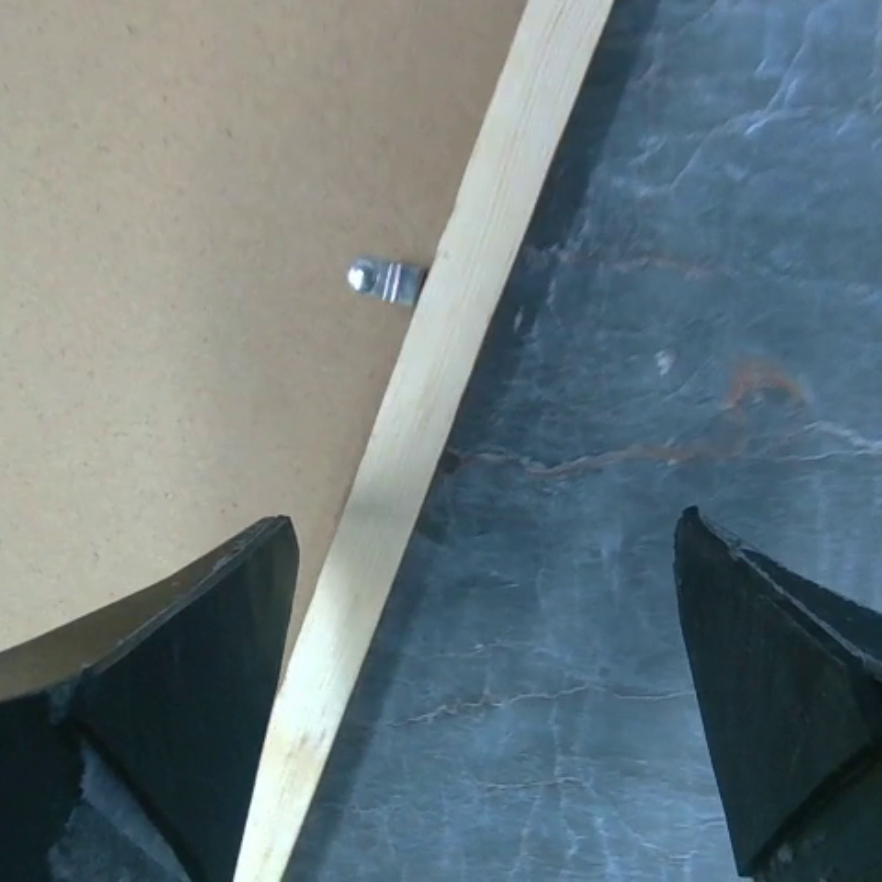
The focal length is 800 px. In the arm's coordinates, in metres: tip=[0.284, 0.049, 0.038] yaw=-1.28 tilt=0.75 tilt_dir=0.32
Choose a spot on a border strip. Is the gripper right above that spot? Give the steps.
Border strip: at (451, 350)
Where the gripper would land: (490, 499)
Error right in the picture ≈ -0.006 m
Error up in the picture ≈ 0.034 m
Picture right, in the arm's axes = (cos(yaw), sin(yaw)) = (cos(-1.28), sin(-1.28)) = (0.287, -0.958)
Picture up, in the arm's axes = (-sin(yaw), cos(yaw)) = (0.958, 0.287)
Move = error right * picture right + error up * picture up = -0.006 * (0.287, -0.958) + 0.034 * (0.958, 0.287) = (0.031, 0.016) m
New position = tip + move = (0.284, 0.049) + (0.031, 0.016) = (0.315, 0.065) m
Distance to move = sqrt(0.031^2 + 0.016^2) = 0.035 m
Lined up (within 0.02 m)? 0.035 >= 0.02, so no
